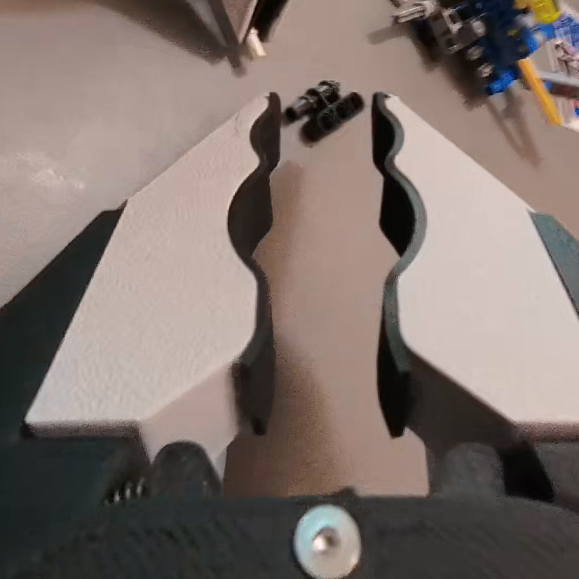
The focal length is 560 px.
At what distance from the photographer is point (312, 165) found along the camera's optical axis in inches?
6.68

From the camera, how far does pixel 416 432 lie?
8.2cm

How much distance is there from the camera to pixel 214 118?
0.152 meters

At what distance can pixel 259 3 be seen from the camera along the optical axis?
0.475 ft

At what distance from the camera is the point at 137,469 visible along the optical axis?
2.85 inches

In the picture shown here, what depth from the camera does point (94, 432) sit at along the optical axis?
0.230 ft

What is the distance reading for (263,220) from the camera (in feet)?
0.357

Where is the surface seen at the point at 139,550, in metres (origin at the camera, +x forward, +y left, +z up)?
(0.057, 0.013, -0.021)

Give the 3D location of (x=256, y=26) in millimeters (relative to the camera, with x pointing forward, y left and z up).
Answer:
(152, 10, 77)

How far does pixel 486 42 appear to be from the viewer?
20.8 cm

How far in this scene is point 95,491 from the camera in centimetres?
6.5

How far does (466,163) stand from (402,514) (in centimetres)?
6.5

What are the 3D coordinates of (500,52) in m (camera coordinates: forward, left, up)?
(0.211, -0.087, 0.097)
